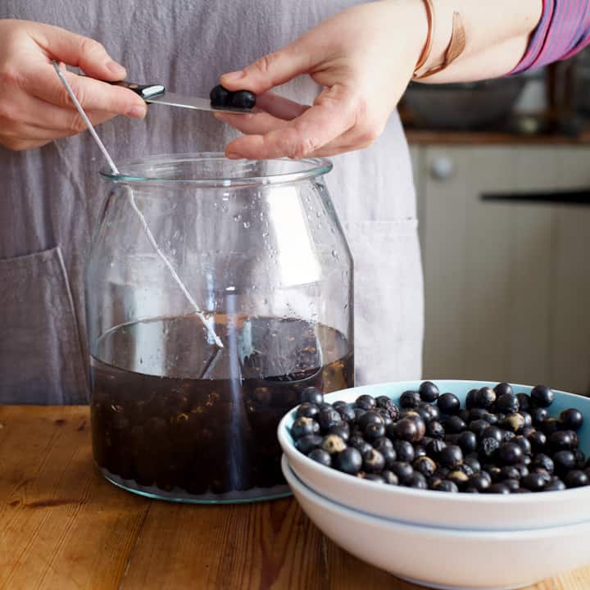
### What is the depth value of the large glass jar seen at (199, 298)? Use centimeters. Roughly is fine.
~105 centimeters

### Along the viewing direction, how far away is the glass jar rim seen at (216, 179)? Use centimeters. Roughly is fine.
~101 centimeters

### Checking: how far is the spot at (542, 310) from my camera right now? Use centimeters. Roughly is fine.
~257 centimeters

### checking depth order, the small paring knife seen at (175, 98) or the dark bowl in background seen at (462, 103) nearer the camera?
the small paring knife

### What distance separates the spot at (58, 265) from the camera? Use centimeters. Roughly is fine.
~131 centimeters

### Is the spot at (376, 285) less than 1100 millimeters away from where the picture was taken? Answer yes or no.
no

